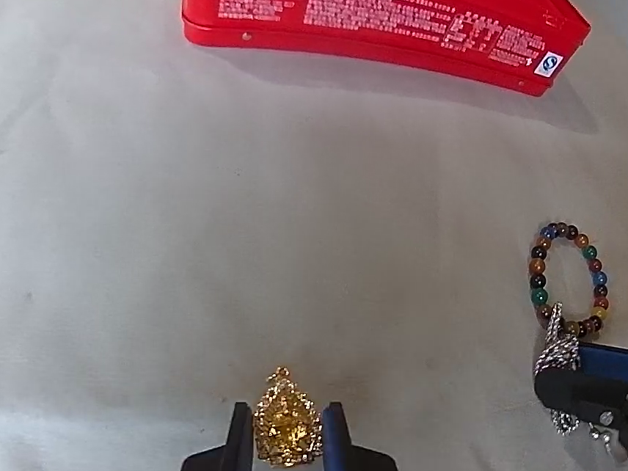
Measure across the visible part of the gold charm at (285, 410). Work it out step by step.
Actual size ~ 2.9 cm
Endpoints: (281, 366), (291, 466)
Size in pixels = sqrt((291 - 281)**2 + (466 - 366)**2) = 100 px
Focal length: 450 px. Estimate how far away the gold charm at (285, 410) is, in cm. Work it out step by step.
Distance = focal length * actual size / size in pixels = 450 * 2.9 / 100 = 13.1 cm
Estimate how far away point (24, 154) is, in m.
0.16
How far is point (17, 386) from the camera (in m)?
0.13
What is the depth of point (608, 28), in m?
0.42
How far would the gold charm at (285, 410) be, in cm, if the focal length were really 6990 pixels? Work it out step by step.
Distance = focal length * actual size / size in pixels = 6990 * 2.9 / 100 = 202.7 cm
